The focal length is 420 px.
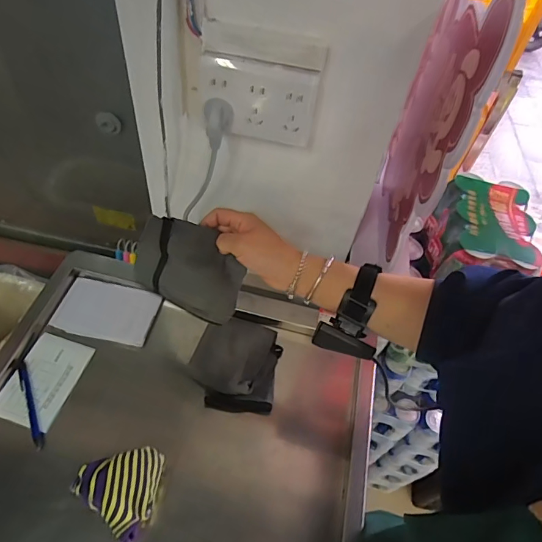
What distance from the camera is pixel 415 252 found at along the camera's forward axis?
73.0 cm

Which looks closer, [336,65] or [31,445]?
[336,65]

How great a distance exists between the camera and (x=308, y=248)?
0.702 metres

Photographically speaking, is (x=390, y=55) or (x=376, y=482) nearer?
(x=390, y=55)

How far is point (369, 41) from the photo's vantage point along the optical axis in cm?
43.8

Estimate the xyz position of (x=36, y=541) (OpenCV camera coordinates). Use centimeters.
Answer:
(-28.2, 32.5, 50.8)

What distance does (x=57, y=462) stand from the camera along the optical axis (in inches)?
22.54

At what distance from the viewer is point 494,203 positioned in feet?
2.127

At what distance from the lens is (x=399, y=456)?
3.460 ft

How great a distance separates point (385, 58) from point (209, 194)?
31.3cm

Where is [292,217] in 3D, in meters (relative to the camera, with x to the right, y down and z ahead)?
(0.034, -0.084, 0.664)

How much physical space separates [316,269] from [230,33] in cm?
26.7

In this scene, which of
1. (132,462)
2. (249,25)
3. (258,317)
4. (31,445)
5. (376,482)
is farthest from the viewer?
(376,482)

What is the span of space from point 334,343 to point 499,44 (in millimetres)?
325

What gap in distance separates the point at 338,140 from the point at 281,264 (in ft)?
0.771

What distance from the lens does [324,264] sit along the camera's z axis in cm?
46.8

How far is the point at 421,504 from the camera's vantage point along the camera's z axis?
128.4cm

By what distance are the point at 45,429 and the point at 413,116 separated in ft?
2.286

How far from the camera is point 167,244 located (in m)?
0.474

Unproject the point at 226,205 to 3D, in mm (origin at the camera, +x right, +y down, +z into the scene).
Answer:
(-71, -105, 671)

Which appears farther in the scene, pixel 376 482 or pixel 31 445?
pixel 376 482

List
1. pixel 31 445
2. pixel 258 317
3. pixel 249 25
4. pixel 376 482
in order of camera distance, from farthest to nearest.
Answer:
pixel 376 482 → pixel 258 317 → pixel 31 445 → pixel 249 25

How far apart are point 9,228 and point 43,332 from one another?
849 mm
